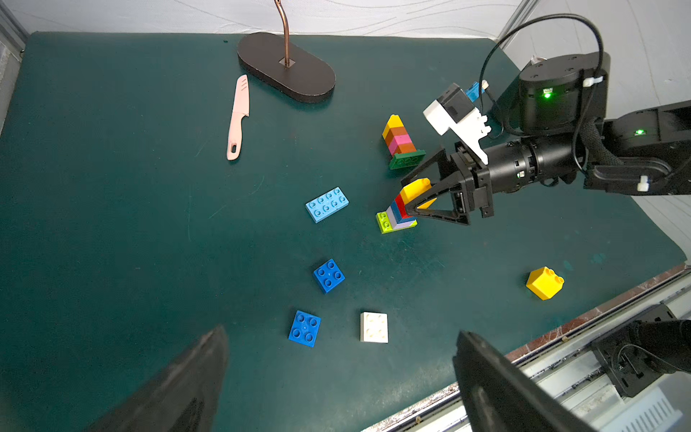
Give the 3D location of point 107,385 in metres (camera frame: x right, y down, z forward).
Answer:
(-0.245, 0.173, 0.253)

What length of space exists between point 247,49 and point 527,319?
67.9 cm

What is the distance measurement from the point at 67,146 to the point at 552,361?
2.523ft

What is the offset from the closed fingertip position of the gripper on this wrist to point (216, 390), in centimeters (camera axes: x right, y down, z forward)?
(-4.6, 1.3, -0.6)

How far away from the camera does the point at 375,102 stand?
0.523 m

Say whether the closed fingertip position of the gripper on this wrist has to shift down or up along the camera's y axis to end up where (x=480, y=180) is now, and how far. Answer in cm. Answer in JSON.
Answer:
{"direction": "up", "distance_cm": 8.2}

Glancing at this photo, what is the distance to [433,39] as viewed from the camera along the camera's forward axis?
2.243ft

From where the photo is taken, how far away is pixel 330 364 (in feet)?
0.976

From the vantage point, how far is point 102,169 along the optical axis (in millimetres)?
352

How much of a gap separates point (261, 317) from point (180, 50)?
51.3 cm

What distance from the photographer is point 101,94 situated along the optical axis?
0.407 m

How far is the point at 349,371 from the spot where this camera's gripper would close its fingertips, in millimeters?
245

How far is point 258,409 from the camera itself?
26.7 centimetres

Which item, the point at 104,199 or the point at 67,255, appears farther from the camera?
the point at 104,199

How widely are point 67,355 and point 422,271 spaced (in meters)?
0.437

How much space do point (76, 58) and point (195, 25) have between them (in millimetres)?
215

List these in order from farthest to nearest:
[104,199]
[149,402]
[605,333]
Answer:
[605,333], [104,199], [149,402]

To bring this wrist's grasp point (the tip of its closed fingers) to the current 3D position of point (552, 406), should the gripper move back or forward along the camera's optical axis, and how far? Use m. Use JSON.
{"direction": "back", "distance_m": 0.037}

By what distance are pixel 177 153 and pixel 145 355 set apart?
0.873ft

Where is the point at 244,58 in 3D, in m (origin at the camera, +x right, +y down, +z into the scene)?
(-0.193, -0.283, 0.484)

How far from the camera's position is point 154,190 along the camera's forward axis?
0.352 meters

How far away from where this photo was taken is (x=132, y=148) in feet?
1.229

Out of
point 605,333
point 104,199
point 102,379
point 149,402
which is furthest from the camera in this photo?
point 605,333

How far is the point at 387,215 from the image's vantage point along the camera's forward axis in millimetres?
388

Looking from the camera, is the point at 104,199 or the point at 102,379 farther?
the point at 104,199

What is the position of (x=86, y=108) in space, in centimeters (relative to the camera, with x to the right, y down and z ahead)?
(-41.3, -15.4, 39.0)

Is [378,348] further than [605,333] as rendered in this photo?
No
